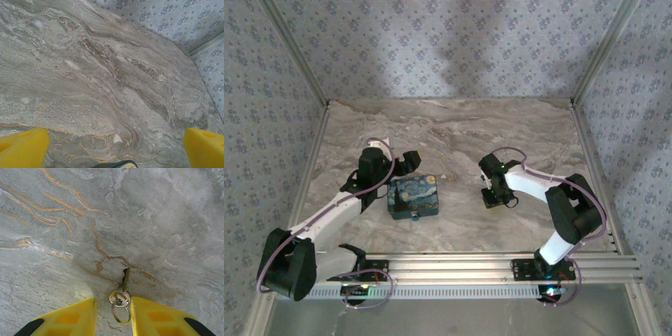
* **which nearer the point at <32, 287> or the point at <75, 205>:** point at <75, 205>
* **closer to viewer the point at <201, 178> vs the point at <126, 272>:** point at <201, 178>
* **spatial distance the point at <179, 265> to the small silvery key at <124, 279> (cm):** 3.4
